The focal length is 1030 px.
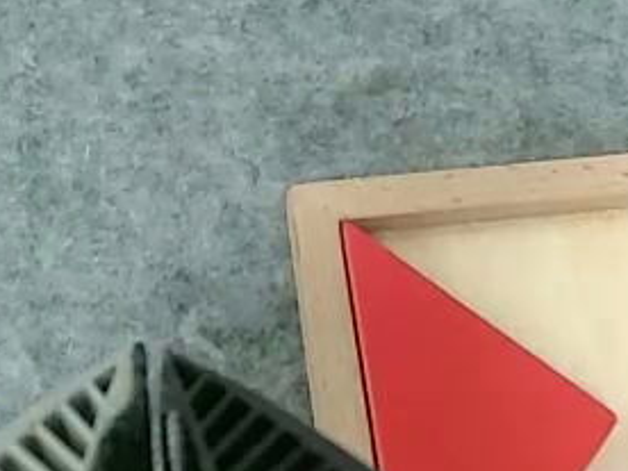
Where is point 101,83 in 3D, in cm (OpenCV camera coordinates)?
(-4.3, -3.1, 20.8)

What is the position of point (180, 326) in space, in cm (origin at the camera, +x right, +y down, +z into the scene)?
(-2.6, 1.8, 19.9)

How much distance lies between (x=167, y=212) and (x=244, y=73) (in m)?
0.033

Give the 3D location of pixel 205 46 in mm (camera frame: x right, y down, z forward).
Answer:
(-22, -39, 212)

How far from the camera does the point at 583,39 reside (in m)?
0.220

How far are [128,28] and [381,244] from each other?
0.069 metres

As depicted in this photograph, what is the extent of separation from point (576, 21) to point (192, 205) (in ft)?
0.293

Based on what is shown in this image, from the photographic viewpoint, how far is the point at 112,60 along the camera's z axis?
0.687ft

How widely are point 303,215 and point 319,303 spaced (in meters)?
0.018

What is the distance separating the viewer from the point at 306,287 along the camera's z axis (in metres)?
0.196

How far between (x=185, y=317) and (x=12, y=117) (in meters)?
0.053

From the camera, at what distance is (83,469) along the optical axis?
10.0 centimetres

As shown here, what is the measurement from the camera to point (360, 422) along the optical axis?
0.189 m

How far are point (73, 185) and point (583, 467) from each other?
0.360ft

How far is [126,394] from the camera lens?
0.113m

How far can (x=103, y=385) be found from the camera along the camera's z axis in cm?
11.6

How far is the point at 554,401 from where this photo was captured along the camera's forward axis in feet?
0.631

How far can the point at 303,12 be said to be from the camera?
21.4 centimetres
